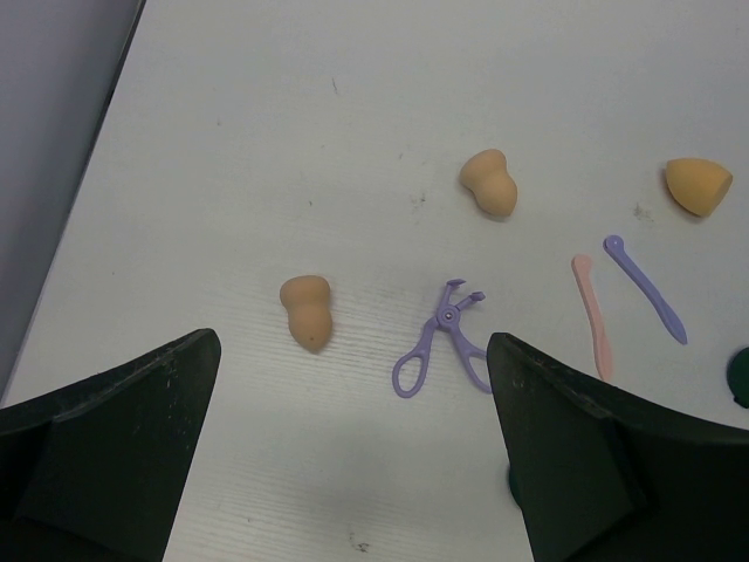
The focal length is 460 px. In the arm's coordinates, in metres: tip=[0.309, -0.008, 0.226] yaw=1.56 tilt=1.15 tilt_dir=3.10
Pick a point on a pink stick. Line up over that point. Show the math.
Pink stick: at (593, 316)
Where the gripper would land: (346, 384)
Gap right in the image ≈ 0.200 m
Gap up in the image ≈ 0.055 m
Image right, in the arm's axes = (cos(yaw), sin(yaw)) = (cos(1.56), sin(1.56)) = (0.011, 1.000)
Image up, in the arm's axes = (-sin(yaw), cos(yaw)) = (-1.000, 0.011)
Move = gap right * image right + gap up * image up = 0.200 * (0.011, 1.000) + 0.055 * (-1.000, 0.011) = (-0.053, 0.201) m
Target = tip + move = (0.309, -0.008) + (-0.053, 0.201) = (0.256, 0.193) m
Distance to move = sqrt((-0.053)^2 + 0.201^2) = 0.208 m
Already lined up (within 0.02 m)? 0.208 >= 0.02, so no
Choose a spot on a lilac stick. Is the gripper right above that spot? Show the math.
Lilac stick: at (644, 287)
Where the gripper would land: (346, 384)
Gap right in the image ≈ 0.247 m
Gap up in the image ≈ 0.080 m
Image right, in the arm's axes = (cos(yaw), sin(yaw)) = (cos(1.56), sin(1.56)) = (0.011, 1.000)
Image up, in the arm's axes = (-sin(yaw), cos(yaw)) = (-1.000, 0.011)
Move = gap right * image right + gap up * image up = 0.247 * (0.011, 1.000) + 0.080 * (-1.000, 0.011) = (-0.077, 0.248) m
Target = tip + move = (0.309, -0.008) + (-0.077, 0.248) = (0.232, 0.240) m
Distance to move = sqrt((-0.077)^2 + 0.248^2) = 0.260 m
Lined up (within 0.02 m)? 0.260 >= 0.02, so no
